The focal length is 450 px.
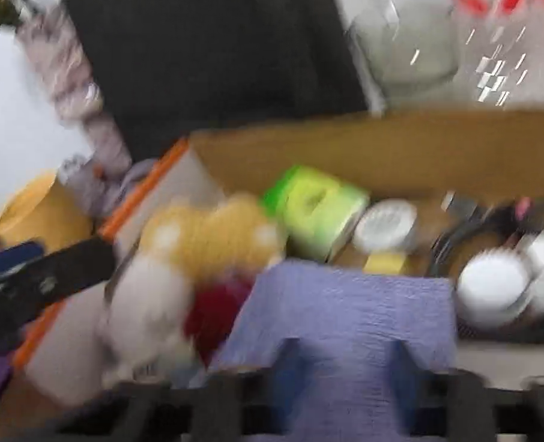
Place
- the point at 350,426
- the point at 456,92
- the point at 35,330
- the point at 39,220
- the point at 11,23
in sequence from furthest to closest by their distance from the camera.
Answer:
the point at 11,23 → the point at 39,220 → the point at 456,92 → the point at 35,330 → the point at 350,426

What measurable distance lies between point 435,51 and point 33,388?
42.6 centimetres

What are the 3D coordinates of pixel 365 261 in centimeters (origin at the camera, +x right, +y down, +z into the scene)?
(5.7, 2.5, 26.9)

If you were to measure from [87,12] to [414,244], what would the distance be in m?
0.381

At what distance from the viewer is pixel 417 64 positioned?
0.337 meters

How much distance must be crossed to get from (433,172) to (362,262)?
0.249ft

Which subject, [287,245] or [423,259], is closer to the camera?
[423,259]

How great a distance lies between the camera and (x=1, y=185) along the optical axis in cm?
126.4

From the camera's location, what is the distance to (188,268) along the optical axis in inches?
10.68

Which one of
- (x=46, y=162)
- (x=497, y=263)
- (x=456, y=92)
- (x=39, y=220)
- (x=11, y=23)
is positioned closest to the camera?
(x=497, y=263)

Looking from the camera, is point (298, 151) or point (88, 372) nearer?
point (88, 372)

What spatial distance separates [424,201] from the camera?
0.940 feet

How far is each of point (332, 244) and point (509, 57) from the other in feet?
0.623

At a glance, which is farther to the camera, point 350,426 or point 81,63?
point 81,63

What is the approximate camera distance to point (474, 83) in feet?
1.035

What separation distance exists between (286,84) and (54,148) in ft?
2.424

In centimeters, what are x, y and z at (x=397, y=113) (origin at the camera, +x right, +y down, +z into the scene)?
(7.7, -6.8, 26.5)

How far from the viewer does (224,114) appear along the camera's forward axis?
38.7cm

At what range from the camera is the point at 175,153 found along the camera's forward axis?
345 millimetres

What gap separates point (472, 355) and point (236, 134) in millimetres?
237

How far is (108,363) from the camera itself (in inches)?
10.56

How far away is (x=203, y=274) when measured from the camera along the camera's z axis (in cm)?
27.1

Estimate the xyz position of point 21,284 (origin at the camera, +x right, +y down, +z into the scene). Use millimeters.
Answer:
(-89, 20, 138)
